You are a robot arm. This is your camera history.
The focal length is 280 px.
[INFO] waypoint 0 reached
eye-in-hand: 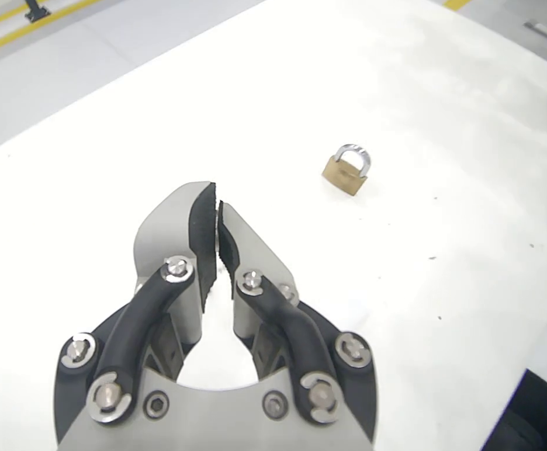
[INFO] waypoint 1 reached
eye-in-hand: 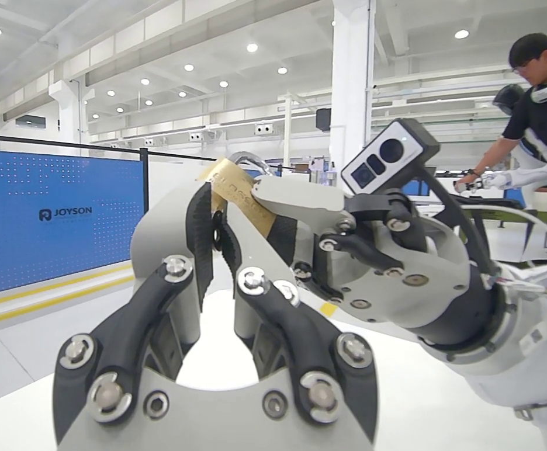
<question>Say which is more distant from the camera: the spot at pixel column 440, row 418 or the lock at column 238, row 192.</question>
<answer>the spot at pixel column 440, row 418</answer>
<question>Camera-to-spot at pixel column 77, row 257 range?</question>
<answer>~196.4 centimetres</answer>
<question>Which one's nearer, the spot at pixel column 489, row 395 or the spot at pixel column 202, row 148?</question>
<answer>the spot at pixel column 489, row 395</answer>
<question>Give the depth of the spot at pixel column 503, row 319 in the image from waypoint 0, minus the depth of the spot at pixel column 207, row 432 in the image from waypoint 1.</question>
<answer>24.1 centimetres</answer>
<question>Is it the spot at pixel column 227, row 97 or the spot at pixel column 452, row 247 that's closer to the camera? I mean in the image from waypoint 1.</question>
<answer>the spot at pixel column 452, row 247</answer>
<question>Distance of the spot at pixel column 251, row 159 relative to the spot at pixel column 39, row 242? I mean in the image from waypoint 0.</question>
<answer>~26.3 centimetres</answer>
